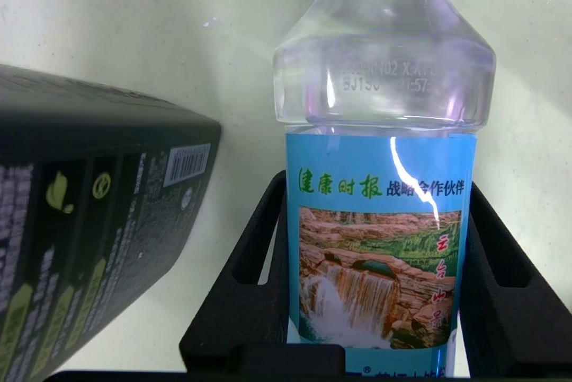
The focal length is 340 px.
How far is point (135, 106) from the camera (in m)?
0.084
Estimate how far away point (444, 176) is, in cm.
8.3
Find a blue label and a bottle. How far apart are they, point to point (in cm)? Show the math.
Blue label: pixel (380, 187), depth ≈ 8.1 cm
Bottle: pixel (385, 61), depth ≈ 8.1 cm
Difference in the image plane ≈ 3.0 cm
Depth difference = 8.1 - 8.1 = 0.0 cm
Distance = √(difference in the image plane² + depth difference²) = √(3.0² + 0.0²) = 3.0 cm
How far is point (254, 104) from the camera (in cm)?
13.5
